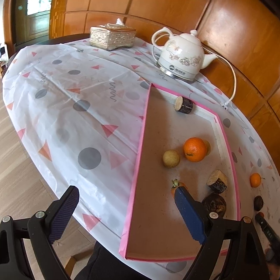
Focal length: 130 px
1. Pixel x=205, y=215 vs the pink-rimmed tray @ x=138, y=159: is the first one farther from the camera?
Nope.
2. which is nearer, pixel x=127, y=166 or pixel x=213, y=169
Pixel x=127, y=166.
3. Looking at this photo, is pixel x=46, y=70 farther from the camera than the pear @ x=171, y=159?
Yep.
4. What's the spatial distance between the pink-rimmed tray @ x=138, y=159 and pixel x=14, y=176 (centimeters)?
78.8 centimetres.
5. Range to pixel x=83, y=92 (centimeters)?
22.9 centimetres.
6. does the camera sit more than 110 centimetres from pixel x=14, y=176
Nope.
